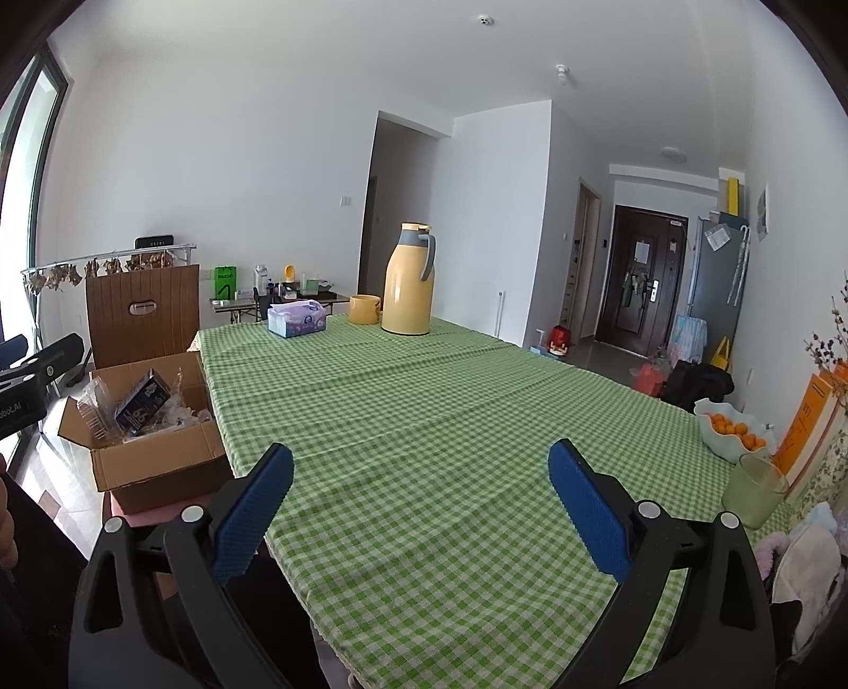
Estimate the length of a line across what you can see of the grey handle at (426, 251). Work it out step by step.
Real span ≈ 12.2 cm
Endpoints: (426, 233), (428, 276)
Apparent span = √((428 - 426)² + (276 - 233)²) = 43 px
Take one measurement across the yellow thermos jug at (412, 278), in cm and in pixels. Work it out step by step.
Real span ≈ 13.9 cm
Endpoints: (386, 276), (434, 281)
Apparent span = √((434 - 386)² + (281 - 276)²) = 48 px
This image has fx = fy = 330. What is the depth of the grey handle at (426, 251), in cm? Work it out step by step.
Distance from the camera = focal length × real span / apparent span = 330 × 12.2 / 43 = 93.6 cm
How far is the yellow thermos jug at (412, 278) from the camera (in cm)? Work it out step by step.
Distance from the camera = focal length × real span / apparent span = 330 × 13.9 / 48 = 95.6 cm
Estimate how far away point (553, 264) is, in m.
3.286
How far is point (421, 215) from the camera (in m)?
4.056
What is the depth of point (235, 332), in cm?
77.1
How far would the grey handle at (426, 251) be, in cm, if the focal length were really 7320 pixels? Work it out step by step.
Distance from the camera = focal length × real span / apparent span = 7320 × 12.2 / 43 = 2076.8 cm
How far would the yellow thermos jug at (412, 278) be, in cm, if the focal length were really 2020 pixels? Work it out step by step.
Distance from the camera = focal length × real span / apparent span = 2020 × 13.9 / 48 = 585.0 cm
